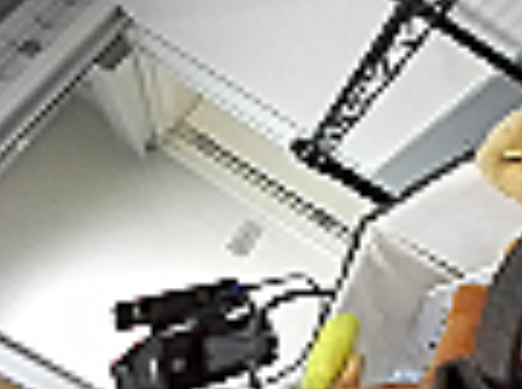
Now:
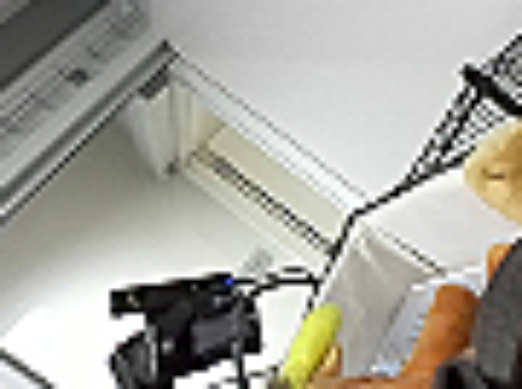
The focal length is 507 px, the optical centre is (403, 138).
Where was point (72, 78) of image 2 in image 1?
[24, 49]
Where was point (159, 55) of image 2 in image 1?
[113, 22]
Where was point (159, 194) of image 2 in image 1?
[142, 173]
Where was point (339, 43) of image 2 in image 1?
out of view
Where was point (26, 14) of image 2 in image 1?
out of view
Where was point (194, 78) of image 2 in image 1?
[155, 46]
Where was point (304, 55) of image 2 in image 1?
[249, 2]
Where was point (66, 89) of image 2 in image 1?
[19, 61]
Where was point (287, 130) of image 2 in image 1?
[250, 89]
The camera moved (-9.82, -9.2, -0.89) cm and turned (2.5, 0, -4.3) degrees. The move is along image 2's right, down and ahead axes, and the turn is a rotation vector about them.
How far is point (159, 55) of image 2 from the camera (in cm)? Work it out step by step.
Same point in image 1: (113, 22)
Lens distortion: small
Corrected for the turn = (113, 22) rotated by (-2.5, 0, 4.3) degrees = (124, 24)
Disparity in x = 124 - 159 = -35 px
Pixels from centre = 124 - 403 = -279 px
Depth = (focal length * move right - pixels from centre * move ahead) / disparity = (507 * (-9.82) - (-279) * (-0.89)) / (-35) = (-4978.74 - 248.31) / (-35) = -5227.05 / (-35) = 149.3 cm
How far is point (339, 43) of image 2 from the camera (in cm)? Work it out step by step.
Same point in image 1: out of view, so can't triangulate
Depth ~ 106.3 cm
